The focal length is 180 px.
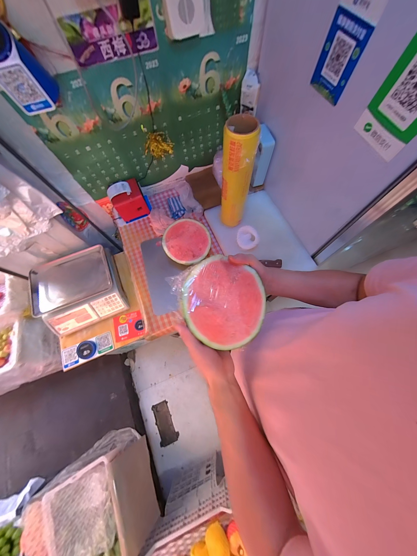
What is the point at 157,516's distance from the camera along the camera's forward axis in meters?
0.884

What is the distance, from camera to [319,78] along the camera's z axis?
45.4cm

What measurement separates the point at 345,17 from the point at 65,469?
2.051 m

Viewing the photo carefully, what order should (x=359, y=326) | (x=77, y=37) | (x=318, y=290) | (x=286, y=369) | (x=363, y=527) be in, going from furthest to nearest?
(x=77, y=37), (x=318, y=290), (x=286, y=369), (x=359, y=326), (x=363, y=527)

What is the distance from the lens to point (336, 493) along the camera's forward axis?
0.158 metres

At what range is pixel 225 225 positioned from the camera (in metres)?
0.799

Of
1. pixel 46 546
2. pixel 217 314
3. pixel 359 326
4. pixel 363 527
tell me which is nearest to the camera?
pixel 363 527

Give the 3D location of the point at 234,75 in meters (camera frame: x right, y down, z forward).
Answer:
(0.090, -0.715, 0.652)

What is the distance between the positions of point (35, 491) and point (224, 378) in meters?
1.538

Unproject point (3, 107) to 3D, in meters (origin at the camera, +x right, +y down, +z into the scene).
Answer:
(-0.566, -0.470, 0.508)

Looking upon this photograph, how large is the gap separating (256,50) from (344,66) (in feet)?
1.284

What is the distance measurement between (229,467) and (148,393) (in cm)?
128.1

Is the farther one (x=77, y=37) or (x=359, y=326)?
(x=77, y=37)

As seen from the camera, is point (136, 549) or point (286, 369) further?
point (136, 549)

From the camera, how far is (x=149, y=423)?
4.244 ft

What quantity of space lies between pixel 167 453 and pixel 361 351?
1590 mm

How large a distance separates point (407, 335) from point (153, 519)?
1349 mm

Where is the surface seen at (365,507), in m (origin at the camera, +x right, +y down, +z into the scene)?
(0.119, 0.174, 0.140)

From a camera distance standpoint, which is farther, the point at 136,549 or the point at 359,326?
the point at 136,549

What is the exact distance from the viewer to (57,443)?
1.239m

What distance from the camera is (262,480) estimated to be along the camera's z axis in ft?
0.870

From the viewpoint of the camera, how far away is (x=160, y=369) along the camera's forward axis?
56.66 inches

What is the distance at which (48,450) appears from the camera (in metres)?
1.224
